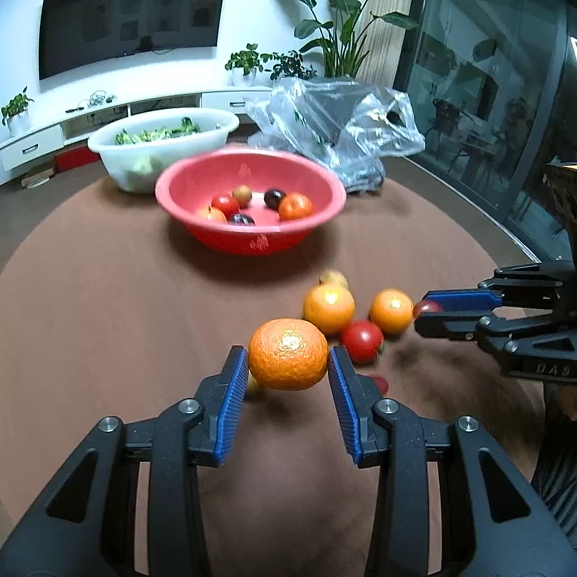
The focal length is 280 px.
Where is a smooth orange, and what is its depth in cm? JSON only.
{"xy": [287, 349], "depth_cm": 11.8}
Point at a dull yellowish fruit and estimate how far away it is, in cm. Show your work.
Location: (339, 275)
Endpoints: (319, 275), (346, 280)
Span in the image = √((346 - 319)² + (280 - 275)²) = 27 px
Physical span ≈ 2.4 cm
Depth = focal length · physical span / span in the image = 280 · 2.4 / 27 = 24.9 cm
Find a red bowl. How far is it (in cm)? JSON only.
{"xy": [191, 183], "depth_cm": 29.3}
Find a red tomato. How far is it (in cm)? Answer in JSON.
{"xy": [363, 339], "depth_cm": 18.7}
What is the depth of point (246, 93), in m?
1.561
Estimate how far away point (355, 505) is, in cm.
12.4
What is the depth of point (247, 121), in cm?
200.8
